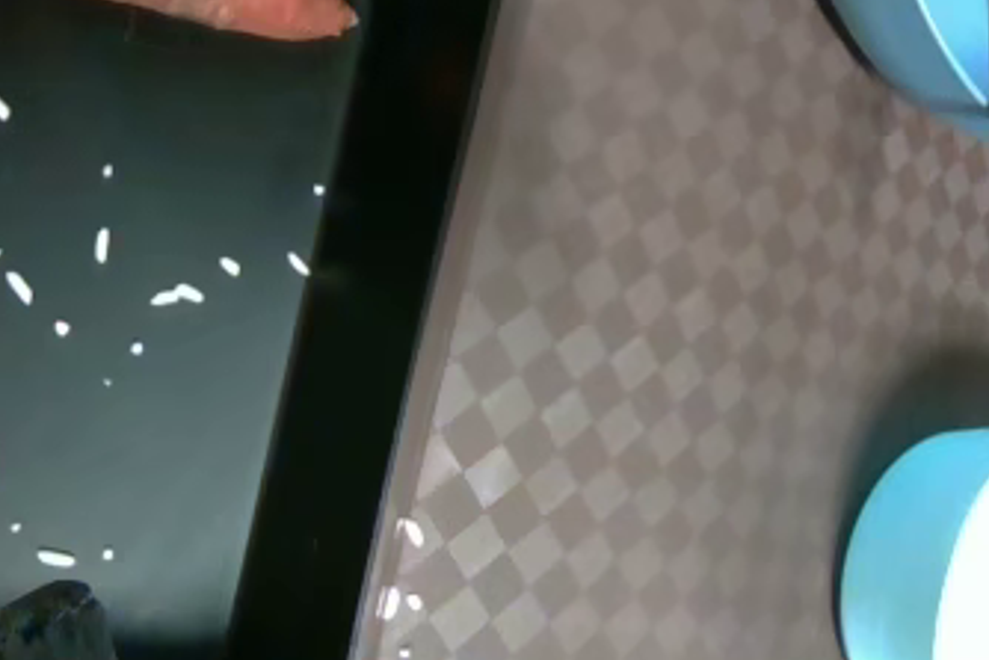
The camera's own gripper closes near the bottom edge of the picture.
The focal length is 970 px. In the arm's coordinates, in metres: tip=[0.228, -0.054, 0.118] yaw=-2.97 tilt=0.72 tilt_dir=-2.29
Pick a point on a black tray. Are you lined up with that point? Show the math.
Black tray: at (199, 466)
Spot straight below the gripper: (213, 441)
Error right in the picture ≈ -0.003 m
Error up in the picture ≈ -0.005 m
Picture right, in the arm's axes = (cos(yaw), sin(yaw)) = (cos(-2.97), sin(-2.97)) = (-0.985, -0.171)
Picture up, in the arm's axes = (-sin(yaw), cos(yaw)) = (0.171, -0.985)
Move = error right * picture right + error up * picture up = -0.003 * (-0.985, -0.171) + (-0.005) * (0.171, -0.985) = (0.002, 0.005) m
Target = tip + move = (0.228, -0.054) + (0.002, 0.005) = (0.230, -0.049) m
Length of the move = sqrt(0.002^2 + 0.005^2) = 0.005 m
Lined up (within 0.02 m)? 0.005 < 0.02, so yes
